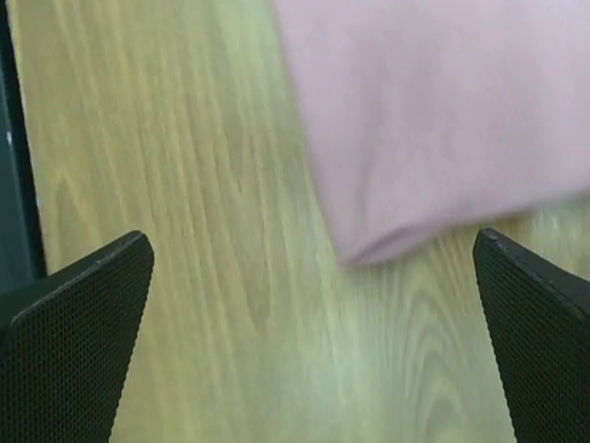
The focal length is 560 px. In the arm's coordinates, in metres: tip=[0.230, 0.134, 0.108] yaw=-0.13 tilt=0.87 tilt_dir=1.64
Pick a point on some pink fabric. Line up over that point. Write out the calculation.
Pink fabric: pixel (532, 13)
Going straight down, the gripper lands at: (357, 215)
Offset right in the picture ~ 0.064 m
Offset up in the picture ~ 0.074 m
Picture right, in the arm's axes = (cos(yaw), sin(yaw)) = (cos(-0.13), sin(-0.13)) = (0.992, -0.130)
Picture up, in the arm's axes = (-sin(yaw), cos(yaw)) = (0.130, 0.992)
Move = offset right * picture right + offset up * picture up = 0.064 * (0.992, -0.130) + 0.074 * (0.130, 0.992) = (0.073, 0.065) m
Target = tip + move = (0.230, 0.134) + (0.073, 0.065) = (0.303, 0.199) m
Distance to move = sqrt(0.073**2 + 0.065**2) = 0.098 m
Lined up to begin with (within 0.02 m)? 0.098 >= 0.02, so no
